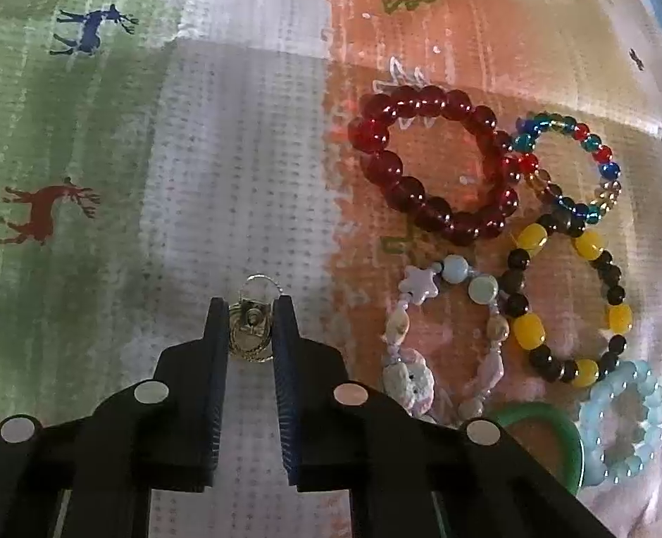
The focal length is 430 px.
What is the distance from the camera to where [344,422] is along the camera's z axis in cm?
7.4

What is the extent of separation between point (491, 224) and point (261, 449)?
116 mm

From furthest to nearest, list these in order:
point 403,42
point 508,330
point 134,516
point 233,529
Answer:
point 403,42 → point 508,330 → point 233,529 → point 134,516

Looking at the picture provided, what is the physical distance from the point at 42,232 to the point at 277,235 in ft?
0.260

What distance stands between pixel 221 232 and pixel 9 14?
0.143 meters

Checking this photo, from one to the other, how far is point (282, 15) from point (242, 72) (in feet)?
0.123

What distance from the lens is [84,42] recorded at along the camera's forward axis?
0.134 metres

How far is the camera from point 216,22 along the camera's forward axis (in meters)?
0.152

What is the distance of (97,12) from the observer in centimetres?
13.7

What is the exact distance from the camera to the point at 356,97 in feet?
0.534

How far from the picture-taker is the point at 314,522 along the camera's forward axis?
4.88 inches

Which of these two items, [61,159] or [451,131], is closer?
[61,159]

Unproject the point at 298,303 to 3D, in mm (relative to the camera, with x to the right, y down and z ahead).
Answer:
(-10, 11, 139)

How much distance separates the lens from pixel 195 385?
0.254 ft

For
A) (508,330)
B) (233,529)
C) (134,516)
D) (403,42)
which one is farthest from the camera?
(403,42)

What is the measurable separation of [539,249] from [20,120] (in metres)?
0.211

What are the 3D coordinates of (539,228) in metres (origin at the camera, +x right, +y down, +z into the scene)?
(0.088, -0.014, 0.165)

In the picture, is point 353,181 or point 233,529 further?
point 353,181

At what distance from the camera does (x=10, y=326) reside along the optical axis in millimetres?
110

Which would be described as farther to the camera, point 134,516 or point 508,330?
point 508,330

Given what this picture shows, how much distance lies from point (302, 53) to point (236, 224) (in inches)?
3.11

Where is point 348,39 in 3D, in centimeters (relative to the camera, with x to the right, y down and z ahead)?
(1.1, -9.8, 16.8)

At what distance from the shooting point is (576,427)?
6.22 inches
